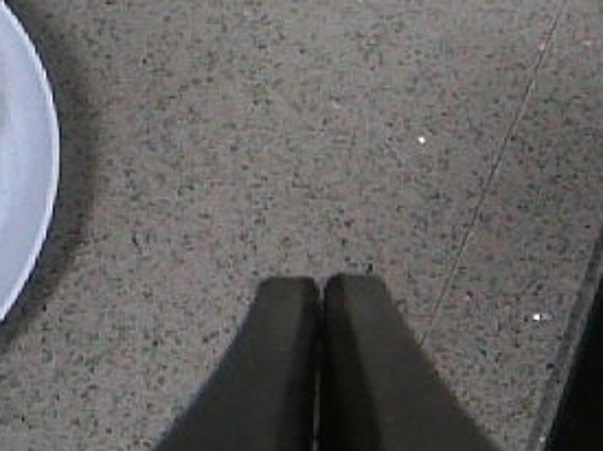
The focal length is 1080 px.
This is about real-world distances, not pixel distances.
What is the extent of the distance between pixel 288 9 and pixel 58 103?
0.112 m

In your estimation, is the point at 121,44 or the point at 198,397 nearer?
the point at 198,397

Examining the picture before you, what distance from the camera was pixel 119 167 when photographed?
0.445 meters

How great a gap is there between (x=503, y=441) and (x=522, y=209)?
3.93 inches

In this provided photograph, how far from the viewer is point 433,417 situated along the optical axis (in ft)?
0.289

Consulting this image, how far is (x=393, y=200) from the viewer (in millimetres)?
464

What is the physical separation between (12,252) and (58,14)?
118 mm

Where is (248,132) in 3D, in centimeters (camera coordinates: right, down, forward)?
(-2.2, -3.9, 46.1)

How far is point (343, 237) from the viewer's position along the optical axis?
45.4 cm

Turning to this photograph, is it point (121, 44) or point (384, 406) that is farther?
point (121, 44)

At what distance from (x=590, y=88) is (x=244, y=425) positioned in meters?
0.447

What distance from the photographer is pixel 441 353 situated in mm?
446

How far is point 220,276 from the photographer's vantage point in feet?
1.439

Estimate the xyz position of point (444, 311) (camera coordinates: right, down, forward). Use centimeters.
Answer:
(5.9, 3.6, 45.2)

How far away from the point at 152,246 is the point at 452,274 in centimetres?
12.6

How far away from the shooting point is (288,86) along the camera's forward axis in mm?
472

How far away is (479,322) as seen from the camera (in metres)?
0.454

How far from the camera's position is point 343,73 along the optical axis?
0.480 meters

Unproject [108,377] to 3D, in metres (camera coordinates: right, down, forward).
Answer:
(-0.072, 0.057, 0.418)

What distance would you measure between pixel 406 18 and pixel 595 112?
9.9cm
